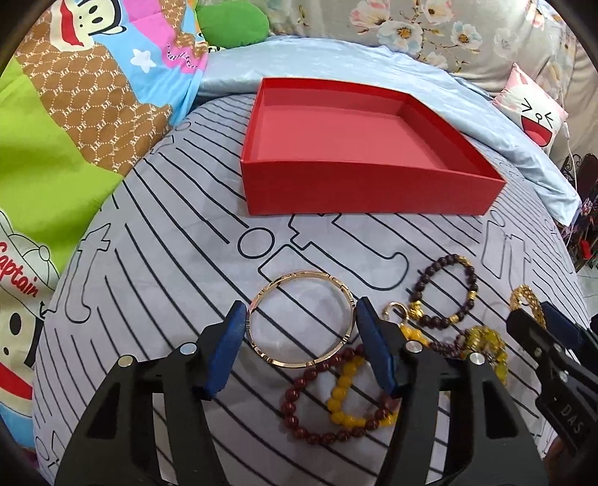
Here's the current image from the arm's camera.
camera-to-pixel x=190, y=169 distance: 20cm
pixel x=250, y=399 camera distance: 10cm
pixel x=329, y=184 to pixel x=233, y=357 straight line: 12cm
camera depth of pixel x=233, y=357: 9cm
